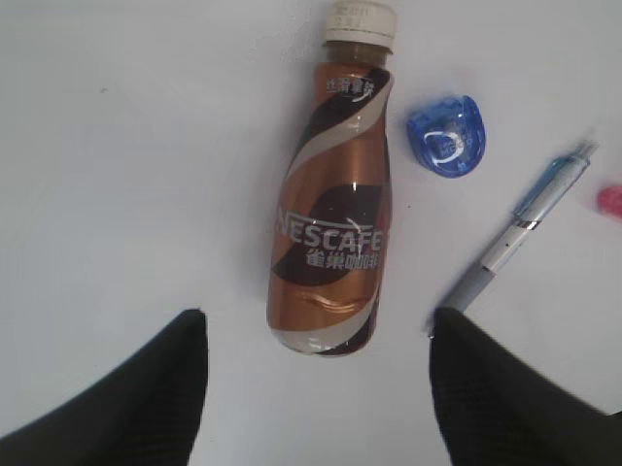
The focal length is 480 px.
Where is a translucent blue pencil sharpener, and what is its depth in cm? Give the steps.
Pixel: (445, 130)
Edges: (436, 101), (461, 176)
Apparent size = √((461 - 436)² + (176 - 101)²) = 79 px
Physical size ≈ 4.1 cm
Distance from the camera = focal length · physical size / apparent size = 480 · 4.1 / 79 = 24.9 cm
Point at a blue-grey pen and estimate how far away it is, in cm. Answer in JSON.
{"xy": [567, 169], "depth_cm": 27.3}
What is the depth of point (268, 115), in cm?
25.1
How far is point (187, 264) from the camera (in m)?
0.268
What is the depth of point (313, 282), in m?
0.219
